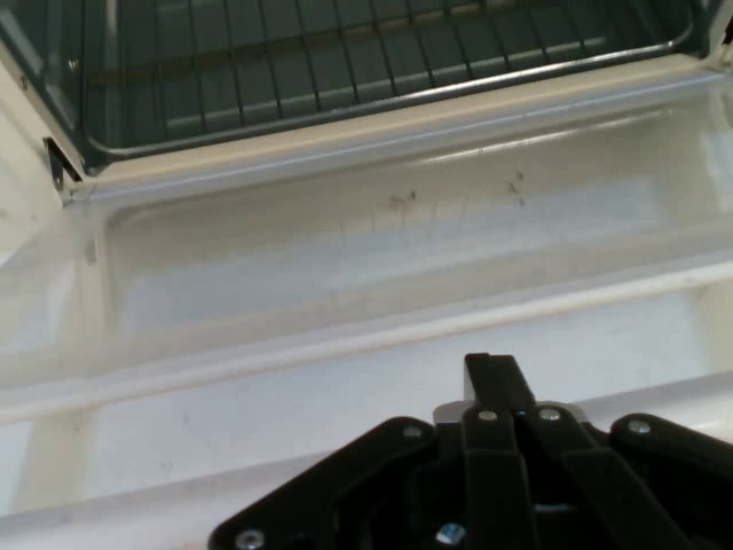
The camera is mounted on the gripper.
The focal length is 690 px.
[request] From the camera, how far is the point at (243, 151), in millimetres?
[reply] Depth: 406 mm.
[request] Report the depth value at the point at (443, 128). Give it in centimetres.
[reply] The point at (443, 128) sits about 41.0 cm away.
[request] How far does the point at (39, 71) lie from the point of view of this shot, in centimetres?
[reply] Looks like 36.0 cm.
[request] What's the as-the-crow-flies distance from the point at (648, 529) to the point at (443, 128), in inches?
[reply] It's about 13.3 in.
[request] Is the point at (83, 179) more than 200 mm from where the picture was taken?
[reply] Yes.
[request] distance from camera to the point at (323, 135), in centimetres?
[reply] It's about 40.5 cm away.
